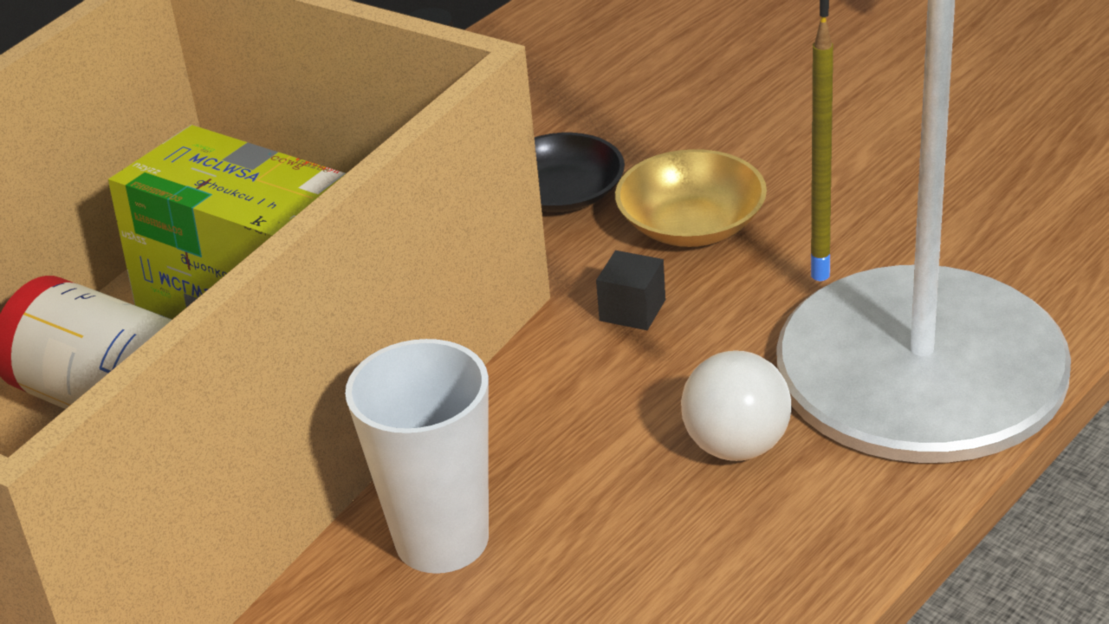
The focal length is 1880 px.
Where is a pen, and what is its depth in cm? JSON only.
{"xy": [821, 152], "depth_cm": 83.9}
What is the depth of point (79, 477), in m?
0.789
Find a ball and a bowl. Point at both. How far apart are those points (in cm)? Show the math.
Ball: at (736, 406), depth ~ 94.2 cm
Bowl: at (690, 196), depth ~ 116.3 cm
Offset in the image plane ~ 11.9 cm
Depth offset = 116.3 - 94.2 = 22.1 cm
Total distance = sqrt(offset in the image plane**2 + depth offset**2) = sqrt(11.9**2 + 22.1**2) = 25.1 cm
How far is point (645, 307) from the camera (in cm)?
105.9
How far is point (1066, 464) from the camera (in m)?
2.155
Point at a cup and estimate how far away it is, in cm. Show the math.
Position in the image: (431, 460)
Opposite edges: (416, 340), (419, 570)
Apparent size = sqrt((419 - 416)**2 + (570 - 340)**2) = 230 px
Real size ~ 11.6 cm
Distance = focal length * real size / apparent size = 1880 * 11.6 / 230 = 94.8 cm
